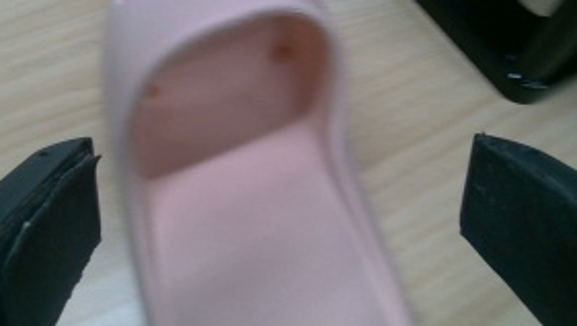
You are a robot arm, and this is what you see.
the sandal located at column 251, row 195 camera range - 202mm
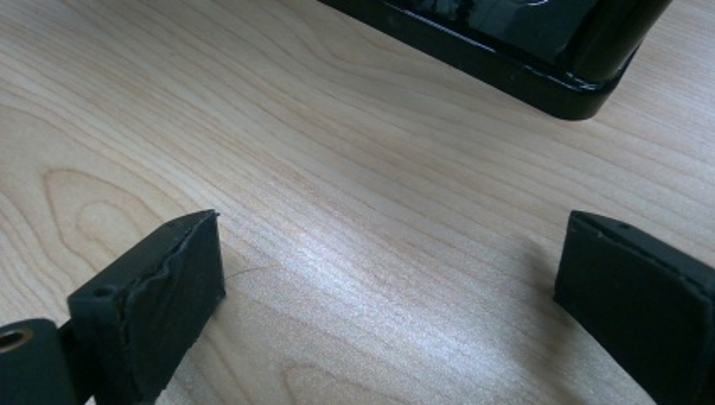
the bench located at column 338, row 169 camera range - 115mm
